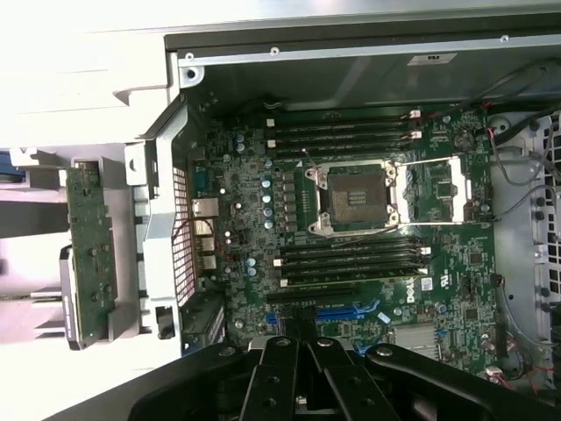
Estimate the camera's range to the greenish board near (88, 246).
Its depth is about 305 millimeters.
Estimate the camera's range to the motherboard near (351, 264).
Its depth is about 352 millimeters.
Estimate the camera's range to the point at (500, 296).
Its depth is about 365 millimeters.
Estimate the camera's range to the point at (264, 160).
Its depth is about 349 millimeters.
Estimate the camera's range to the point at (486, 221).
Its depth is about 354 millimeters.
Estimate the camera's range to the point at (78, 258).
Its depth is about 291 millimeters.
